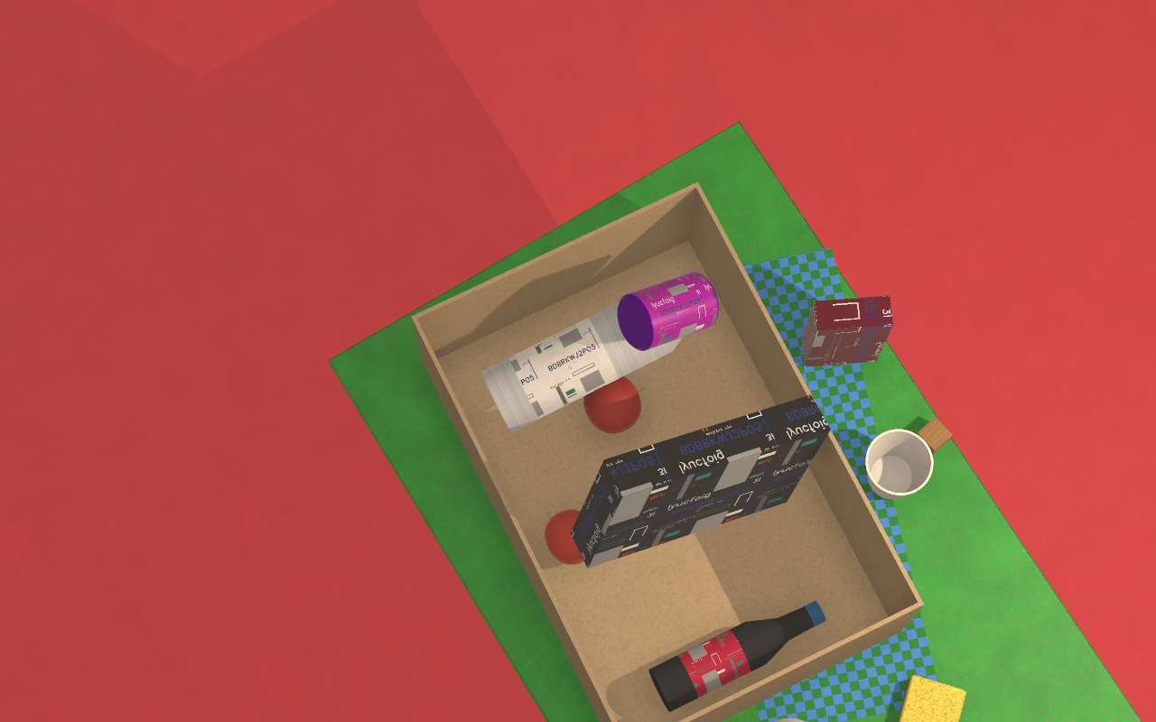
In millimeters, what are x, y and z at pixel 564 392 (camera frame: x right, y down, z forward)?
(-17, 40, 3059)

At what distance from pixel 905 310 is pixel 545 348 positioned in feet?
3.308

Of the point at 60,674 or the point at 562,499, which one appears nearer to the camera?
the point at 562,499

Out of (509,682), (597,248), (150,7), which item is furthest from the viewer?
(150,7)

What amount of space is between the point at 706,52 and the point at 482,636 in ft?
3.428

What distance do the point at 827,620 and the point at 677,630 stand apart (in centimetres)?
19.4

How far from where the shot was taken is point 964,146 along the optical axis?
3.964 meters

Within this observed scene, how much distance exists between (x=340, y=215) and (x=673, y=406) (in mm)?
963

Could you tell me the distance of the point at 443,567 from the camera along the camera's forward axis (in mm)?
3782

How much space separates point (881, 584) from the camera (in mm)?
3049

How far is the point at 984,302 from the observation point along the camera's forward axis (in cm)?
389.5

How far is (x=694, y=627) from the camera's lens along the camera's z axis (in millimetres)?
3102

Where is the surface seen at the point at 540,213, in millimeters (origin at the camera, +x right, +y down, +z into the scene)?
(-61, -242, 3935)

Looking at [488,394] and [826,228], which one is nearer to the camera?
[488,394]

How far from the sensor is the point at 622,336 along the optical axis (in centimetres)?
305.0

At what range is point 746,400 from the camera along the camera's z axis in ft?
10.434

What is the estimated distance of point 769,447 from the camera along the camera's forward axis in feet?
9.527

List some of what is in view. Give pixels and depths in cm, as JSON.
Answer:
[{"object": "box", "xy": [846, 330], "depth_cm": 303.5}, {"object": "block", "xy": [935, 435], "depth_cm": 313.7}]
